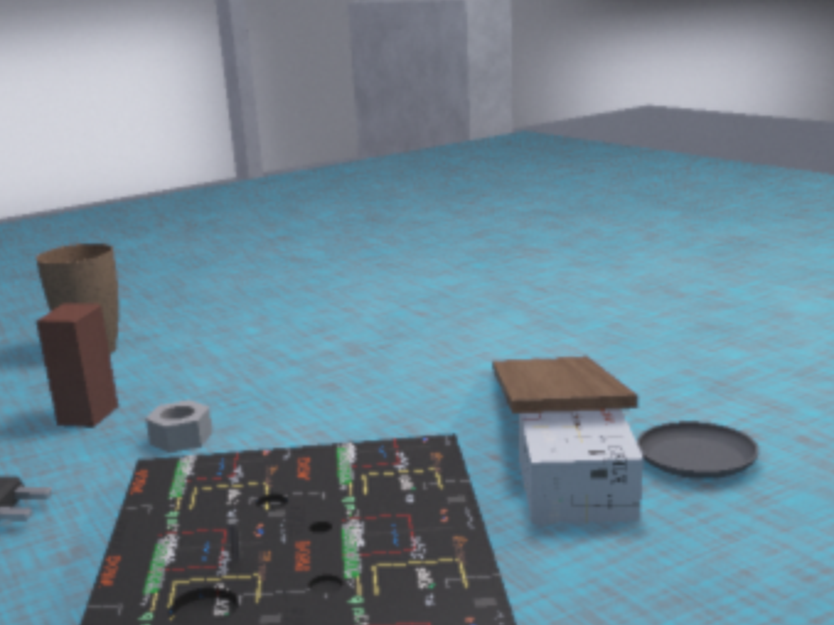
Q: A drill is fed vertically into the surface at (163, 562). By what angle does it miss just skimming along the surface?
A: about 90 degrees
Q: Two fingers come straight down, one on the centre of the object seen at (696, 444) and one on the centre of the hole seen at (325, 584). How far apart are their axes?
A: about 9 inches
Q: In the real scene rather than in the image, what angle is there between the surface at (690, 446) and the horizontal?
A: about 2 degrees
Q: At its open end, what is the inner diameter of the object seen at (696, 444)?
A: about 2 inches
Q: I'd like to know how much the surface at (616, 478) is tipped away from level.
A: about 90 degrees
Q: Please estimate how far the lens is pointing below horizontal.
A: about 18 degrees
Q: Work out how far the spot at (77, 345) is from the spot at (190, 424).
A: about 3 inches
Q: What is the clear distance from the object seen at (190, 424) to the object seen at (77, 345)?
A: about 2 inches
